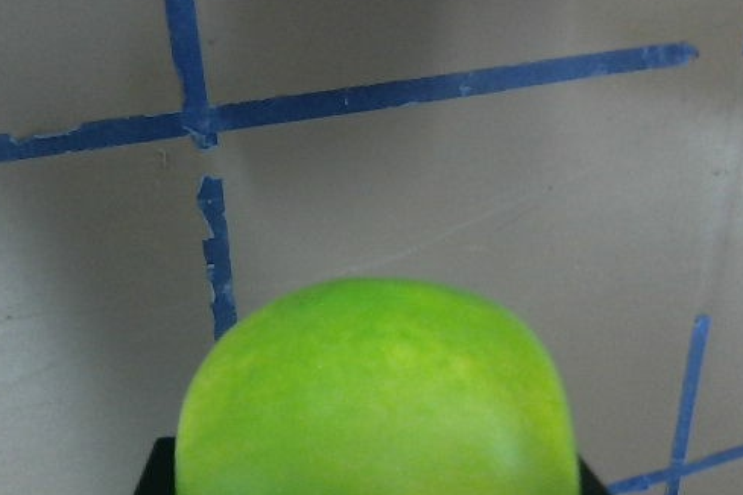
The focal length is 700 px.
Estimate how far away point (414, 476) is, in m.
0.141
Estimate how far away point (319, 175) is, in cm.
27.2
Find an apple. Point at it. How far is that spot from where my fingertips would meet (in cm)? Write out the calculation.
Where the fingertips would meet: at (358, 463), depth ≈ 16.0 cm
Apple: at (376, 424), depth ≈ 14.5 cm
Ahead = object depth - fingertip depth = 14.5 - 16.0 = -1.5 cm
Right of the fingertips ≈ 0.2 cm
Down from the fingertips ≈ -1.4 cm
Total distance = sqrt(ahead^2 + right^2 + down^2) = sqrt((-1.5)^2 + 0.2^2 + (-1.4)^2) = 2.1 cm
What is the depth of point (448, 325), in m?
0.166
